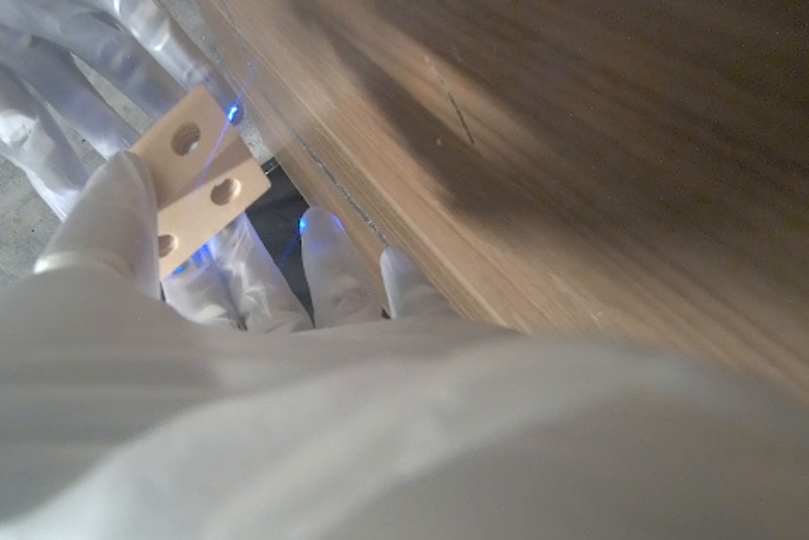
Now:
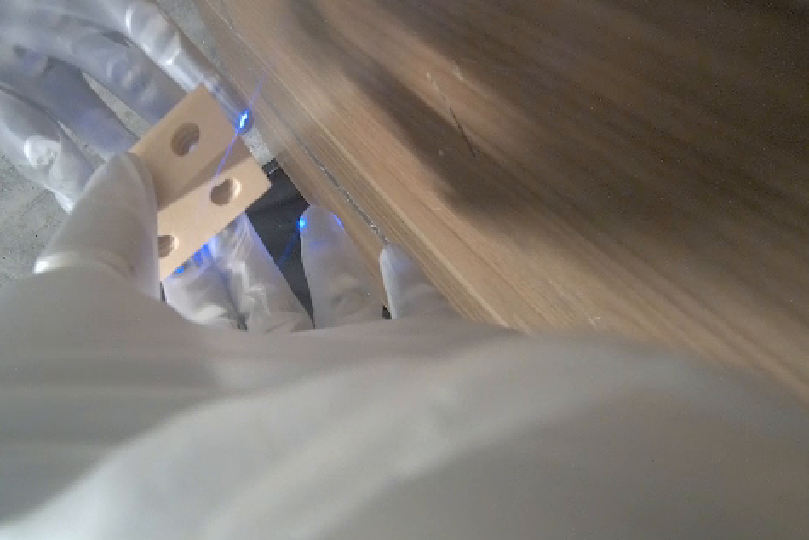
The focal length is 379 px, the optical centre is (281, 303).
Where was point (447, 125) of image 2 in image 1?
[445, 112]
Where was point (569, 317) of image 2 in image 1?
[570, 314]
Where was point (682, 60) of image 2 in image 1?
[699, 23]
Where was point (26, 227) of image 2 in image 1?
[22, 222]
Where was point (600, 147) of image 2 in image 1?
[606, 127]
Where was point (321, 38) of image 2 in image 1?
[318, 26]
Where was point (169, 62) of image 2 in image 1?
[158, 47]
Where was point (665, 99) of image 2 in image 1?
[678, 69]
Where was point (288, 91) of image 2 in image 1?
[286, 85]
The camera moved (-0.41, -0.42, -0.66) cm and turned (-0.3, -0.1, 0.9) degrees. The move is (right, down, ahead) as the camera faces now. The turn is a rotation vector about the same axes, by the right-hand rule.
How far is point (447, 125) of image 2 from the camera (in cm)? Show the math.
Same point in image 1: (445, 112)
Lens distortion: small, but non-square pixels can throw off triangulation
Estimated depth ~ 16.5 cm
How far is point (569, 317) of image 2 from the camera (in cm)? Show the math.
Same point in image 1: (570, 314)
Lens distortion: small
With the camera's turn undone = (570, 314) rotated by (0.3, 0.1, -0.9) degrees = (571, 307)
Disparity in y = 307 - 317 = -10 px
Pixels from centre = 307 - 303 = 4 px
Depth = (focal length * move down - pixels from centre * move ahead) / disparity = (379 * (-0.42) - 4 * (-0.66)) / (-10) = (-159.18 - (-2.64)) / (-10) = -156.54 / (-10) = 15.7 cm
